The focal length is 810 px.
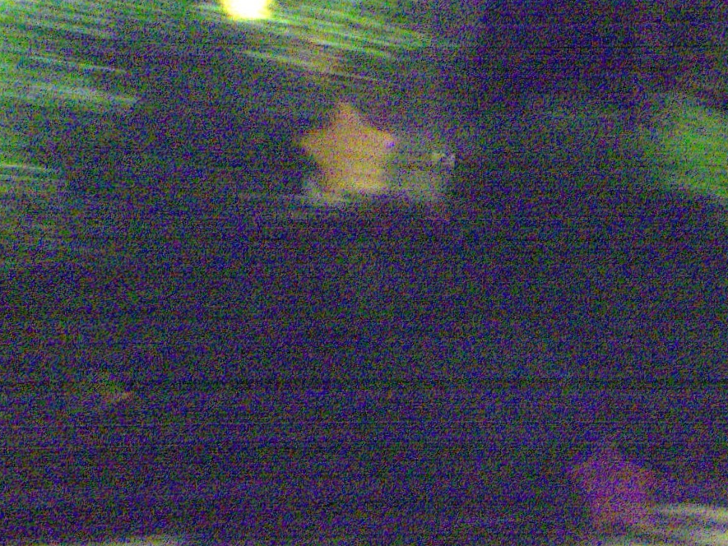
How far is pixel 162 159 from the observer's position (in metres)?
5.16

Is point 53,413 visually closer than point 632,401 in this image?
Yes

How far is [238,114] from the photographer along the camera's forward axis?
5285 mm

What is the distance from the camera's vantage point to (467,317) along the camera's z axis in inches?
241

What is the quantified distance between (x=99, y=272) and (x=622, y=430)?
4.20 meters

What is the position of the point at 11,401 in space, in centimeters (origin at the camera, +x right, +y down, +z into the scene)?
(-202, 73, 516)

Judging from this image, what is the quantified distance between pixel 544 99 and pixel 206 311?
3.07 meters

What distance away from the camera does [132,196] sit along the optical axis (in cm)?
529

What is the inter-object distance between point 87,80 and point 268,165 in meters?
1.14

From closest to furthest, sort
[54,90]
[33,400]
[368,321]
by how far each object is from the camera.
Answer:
[54,90], [33,400], [368,321]

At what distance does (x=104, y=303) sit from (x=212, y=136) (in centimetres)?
123

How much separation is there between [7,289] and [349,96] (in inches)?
91.3

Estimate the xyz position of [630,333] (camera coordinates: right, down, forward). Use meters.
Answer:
(2.27, 0.49, 6.65)

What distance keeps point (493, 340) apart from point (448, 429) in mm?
751

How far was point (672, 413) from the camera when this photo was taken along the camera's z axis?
268 inches

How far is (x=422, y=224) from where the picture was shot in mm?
6123

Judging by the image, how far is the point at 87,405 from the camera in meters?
5.31

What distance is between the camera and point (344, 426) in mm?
5905

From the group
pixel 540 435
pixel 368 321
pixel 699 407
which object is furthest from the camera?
pixel 699 407

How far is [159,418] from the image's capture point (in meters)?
5.38

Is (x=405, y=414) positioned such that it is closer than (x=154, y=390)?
No

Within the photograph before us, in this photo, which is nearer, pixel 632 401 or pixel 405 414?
pixel 405 414

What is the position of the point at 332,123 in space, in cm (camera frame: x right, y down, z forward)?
(-18, -94, 547)
